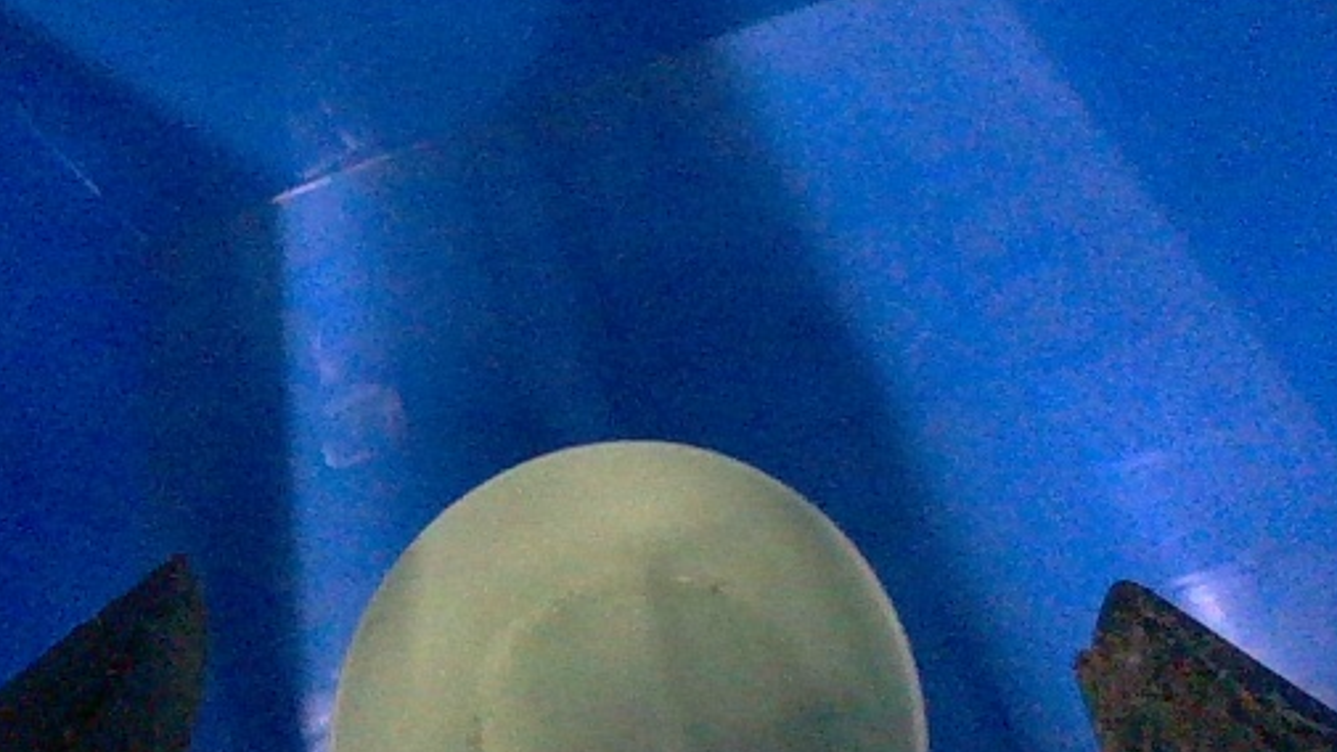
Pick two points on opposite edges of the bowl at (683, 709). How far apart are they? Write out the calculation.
Real size ≈ 11.9 cm
Endpoints: (334, 709), (922, 709)
Apparent size = 922 − 334 = 588 px
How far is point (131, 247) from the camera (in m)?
0.36
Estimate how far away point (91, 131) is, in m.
0.34
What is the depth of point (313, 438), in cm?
33.5
